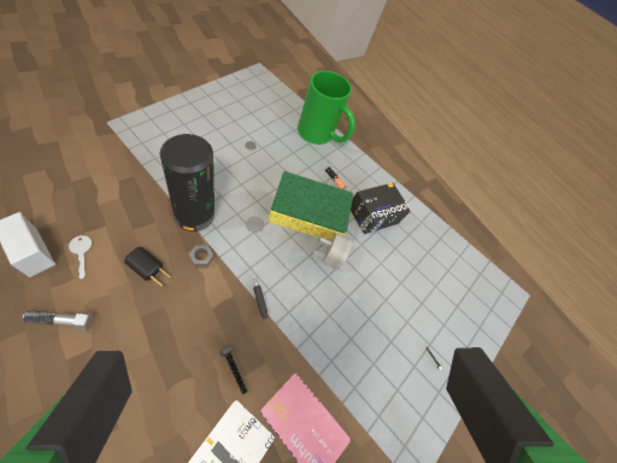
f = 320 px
Operator: Say the depth of the plug seen at [260, 299]. In cm, please. Number only.
Robot: 38.9
Operator: closer to camera: the nut seen at [198, 251] or the card seen at [225, 457]?
Robot: card
Operator: What's the depth of the can seen at [189, 180] in this frame? In cm, please. Number only.
Robot: 31.6
Operator: What's the camera's distance to the charger seen at [145, 264]? In cm, please. Number only.
Robot: 36.6
Operator: What's the 3D distance the bolt seen at [233, 367] to the nut seen at [198, 251]? In cm, please. Number only.
Robot: 14.3
Operator: Which is further off, point [236, 88] or the bolt seen at [233, 367]?
Robot: point [236, 88]
Operator: Is point [493, 216] nearer the camera than point [400, 211] is? Return a boolean.
Robot: False
